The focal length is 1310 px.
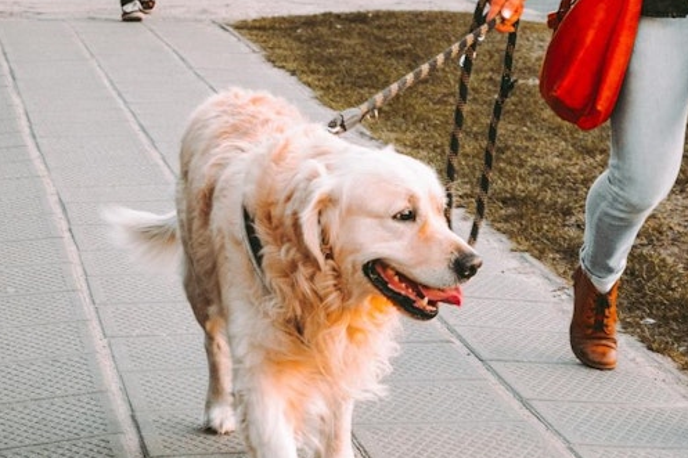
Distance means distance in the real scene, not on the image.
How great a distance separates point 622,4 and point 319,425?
1675 mm

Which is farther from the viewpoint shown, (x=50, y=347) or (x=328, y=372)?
(x=50, y=347)

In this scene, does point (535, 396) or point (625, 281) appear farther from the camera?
point (625, 281)

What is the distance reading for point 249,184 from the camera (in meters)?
3.39

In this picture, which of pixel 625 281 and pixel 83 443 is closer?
pixel 83 443

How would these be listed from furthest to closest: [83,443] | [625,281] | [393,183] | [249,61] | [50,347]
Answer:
[249,61]
[625,281]
[50,347]
[83,443]
[393,183]

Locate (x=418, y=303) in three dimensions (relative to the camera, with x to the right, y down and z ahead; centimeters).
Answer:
(19, 19, 326)

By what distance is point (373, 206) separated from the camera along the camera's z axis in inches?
126

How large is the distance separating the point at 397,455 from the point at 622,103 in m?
1.38

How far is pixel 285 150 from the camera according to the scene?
11.2 feet

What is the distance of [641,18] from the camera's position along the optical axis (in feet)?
13.8

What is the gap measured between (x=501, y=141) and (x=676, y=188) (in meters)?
1.29

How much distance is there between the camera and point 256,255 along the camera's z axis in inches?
132

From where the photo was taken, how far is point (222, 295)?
142 inches

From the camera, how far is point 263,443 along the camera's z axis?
11.0 feet

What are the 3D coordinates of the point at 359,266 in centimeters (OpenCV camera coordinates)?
(4, 9, 326)

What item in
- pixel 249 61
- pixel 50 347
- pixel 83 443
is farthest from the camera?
pixel 249 61

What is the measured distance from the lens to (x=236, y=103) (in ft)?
13.4

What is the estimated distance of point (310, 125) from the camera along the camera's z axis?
3.71 metres

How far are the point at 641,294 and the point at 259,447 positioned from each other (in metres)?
2.74

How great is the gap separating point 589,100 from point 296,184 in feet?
4.70

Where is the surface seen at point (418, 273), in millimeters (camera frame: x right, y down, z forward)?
(184, 109, 3210)

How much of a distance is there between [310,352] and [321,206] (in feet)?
1.44
